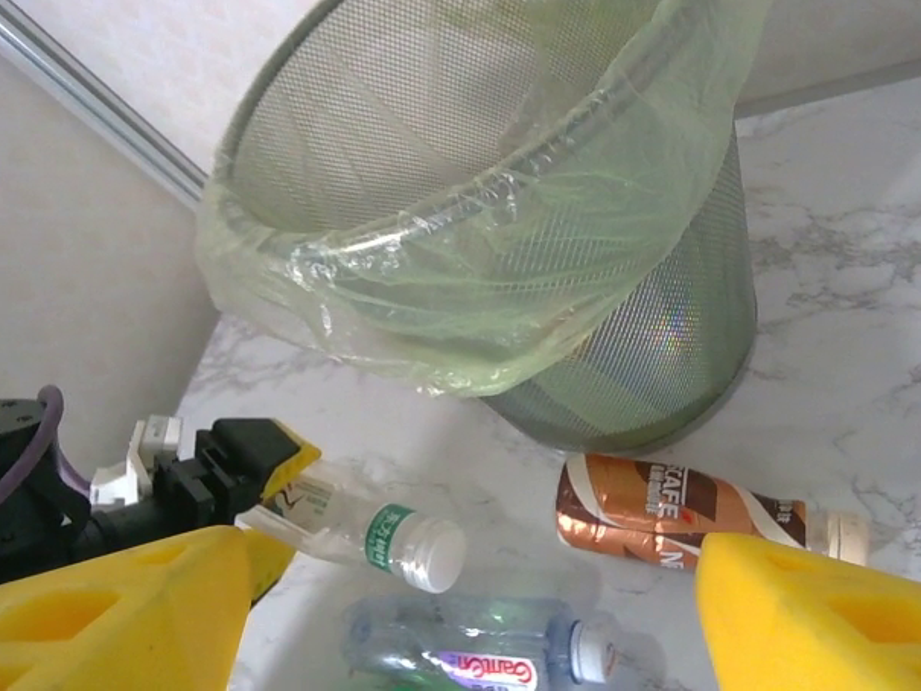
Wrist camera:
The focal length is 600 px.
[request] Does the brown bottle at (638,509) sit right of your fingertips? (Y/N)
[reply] Y
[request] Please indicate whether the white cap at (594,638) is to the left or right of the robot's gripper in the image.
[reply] right
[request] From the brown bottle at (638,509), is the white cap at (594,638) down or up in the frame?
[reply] down
